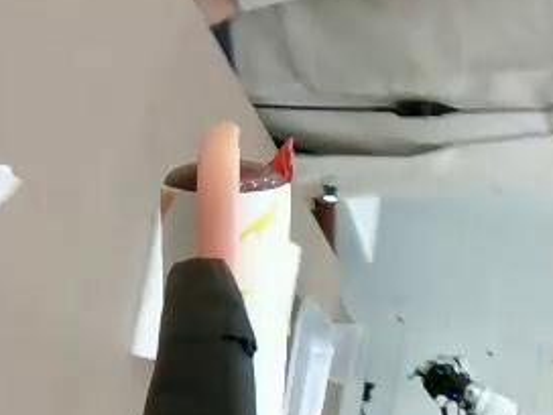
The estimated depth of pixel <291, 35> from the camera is 0.76 m.
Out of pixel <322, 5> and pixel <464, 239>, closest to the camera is pixel <322, 5>.
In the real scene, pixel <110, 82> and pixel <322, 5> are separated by 0.37 m, point to point.
